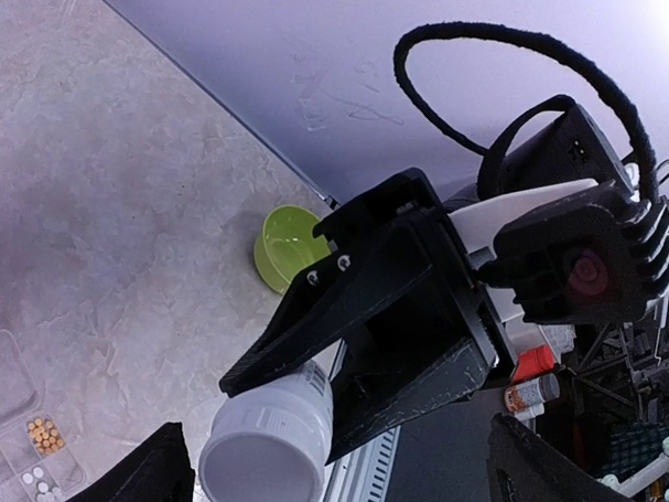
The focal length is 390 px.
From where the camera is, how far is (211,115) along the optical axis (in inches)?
19.97

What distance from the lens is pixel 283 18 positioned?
0.504 meters

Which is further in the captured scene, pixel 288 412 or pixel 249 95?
pixel 249 95

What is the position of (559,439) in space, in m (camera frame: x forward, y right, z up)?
(2.006, 1.440, -1.207)

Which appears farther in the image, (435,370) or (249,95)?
(249,95)

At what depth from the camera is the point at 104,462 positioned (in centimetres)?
24.1

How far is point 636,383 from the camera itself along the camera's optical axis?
237.6 centimetres

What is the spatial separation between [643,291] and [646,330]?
13.595ft

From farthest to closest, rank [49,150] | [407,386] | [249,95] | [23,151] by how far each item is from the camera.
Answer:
[249,95]
[49,150]
[23,151]
[407,386]

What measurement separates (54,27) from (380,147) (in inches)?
20.71

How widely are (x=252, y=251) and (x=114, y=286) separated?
0.175 m

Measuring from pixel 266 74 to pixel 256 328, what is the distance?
1.303 feet

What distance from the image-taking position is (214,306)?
1.265ft

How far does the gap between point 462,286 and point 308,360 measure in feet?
0.213

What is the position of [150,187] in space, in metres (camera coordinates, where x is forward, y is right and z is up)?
(0.392, -0.202, 0.070)

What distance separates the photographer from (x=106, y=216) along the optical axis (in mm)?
340

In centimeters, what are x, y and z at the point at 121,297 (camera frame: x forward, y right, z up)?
(31.8, -19.4, -4.2)

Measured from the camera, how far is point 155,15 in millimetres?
536

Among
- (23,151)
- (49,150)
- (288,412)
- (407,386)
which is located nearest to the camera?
(288,412)

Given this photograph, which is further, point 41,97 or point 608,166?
point 41,97

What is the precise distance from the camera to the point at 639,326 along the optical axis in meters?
2.973

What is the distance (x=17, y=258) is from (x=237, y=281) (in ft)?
0.766

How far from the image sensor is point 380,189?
15.3cm
